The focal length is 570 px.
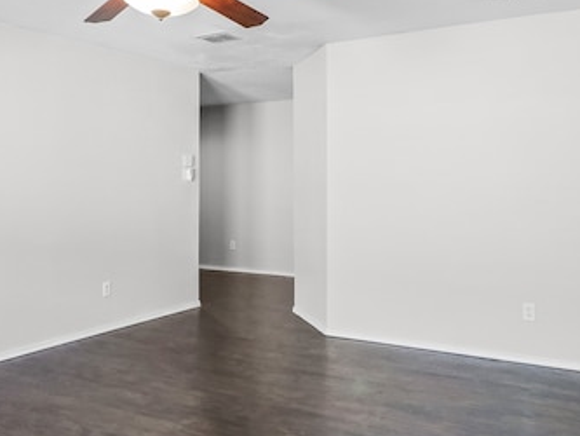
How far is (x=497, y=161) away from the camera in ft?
13.8

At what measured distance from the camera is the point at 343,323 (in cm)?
483

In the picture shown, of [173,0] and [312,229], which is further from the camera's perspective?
[312,229]

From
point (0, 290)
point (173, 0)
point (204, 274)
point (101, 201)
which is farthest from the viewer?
point (204, 274)

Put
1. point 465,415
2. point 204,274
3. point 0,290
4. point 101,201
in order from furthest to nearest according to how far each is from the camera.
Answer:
point 204,274 → point 101,201 → point 0,290 → point 465,415

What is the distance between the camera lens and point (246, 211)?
26.5 feet

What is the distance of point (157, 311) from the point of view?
18.0 feet

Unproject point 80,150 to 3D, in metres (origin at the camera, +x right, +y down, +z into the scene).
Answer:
(-1.74, -0.56, 4.68)

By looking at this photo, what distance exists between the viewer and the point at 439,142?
4398mm

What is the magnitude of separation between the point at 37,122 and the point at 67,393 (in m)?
2.06

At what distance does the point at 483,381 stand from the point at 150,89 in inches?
146

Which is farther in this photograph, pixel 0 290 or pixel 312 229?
pixel 312 229

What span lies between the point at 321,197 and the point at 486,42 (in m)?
1.79

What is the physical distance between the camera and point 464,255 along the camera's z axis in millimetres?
4354

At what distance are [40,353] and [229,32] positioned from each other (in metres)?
2.82

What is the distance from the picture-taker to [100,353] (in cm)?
433

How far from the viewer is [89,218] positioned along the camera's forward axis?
479 cm

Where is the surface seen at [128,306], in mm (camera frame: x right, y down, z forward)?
(-1467, 784, 5173)

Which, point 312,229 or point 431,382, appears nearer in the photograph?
point 431,382

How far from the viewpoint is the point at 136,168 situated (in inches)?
205

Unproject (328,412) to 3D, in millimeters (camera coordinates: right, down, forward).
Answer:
(208, 1072, 3271)

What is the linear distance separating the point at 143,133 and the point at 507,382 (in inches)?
142

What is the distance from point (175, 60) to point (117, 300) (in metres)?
2.28
